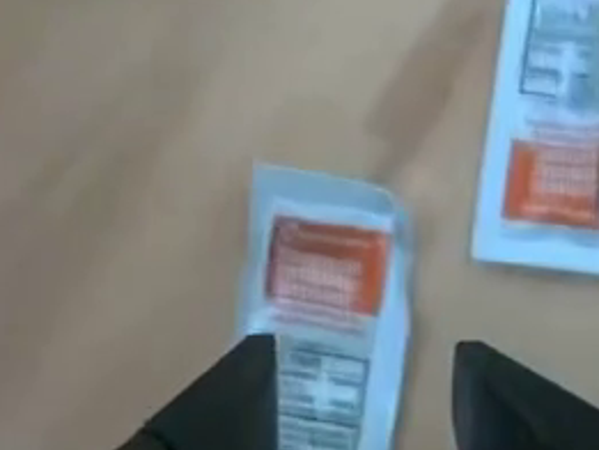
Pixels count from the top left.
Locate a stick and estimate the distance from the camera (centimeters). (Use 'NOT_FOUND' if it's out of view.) NOT_FOUND
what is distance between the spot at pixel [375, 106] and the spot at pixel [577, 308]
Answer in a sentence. Going straight from the spot at pixel [375, 106] to the spot at pixel [577, 308] covers 5.2 centimetres.
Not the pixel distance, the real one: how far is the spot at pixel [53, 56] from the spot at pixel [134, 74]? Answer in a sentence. The estimated distance from the spot at pixel [134, 74] to the spot at pixel [53, 56] is 1.6 centimetres.
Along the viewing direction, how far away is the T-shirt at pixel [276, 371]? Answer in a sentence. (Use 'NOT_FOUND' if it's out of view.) NOT_FOUND
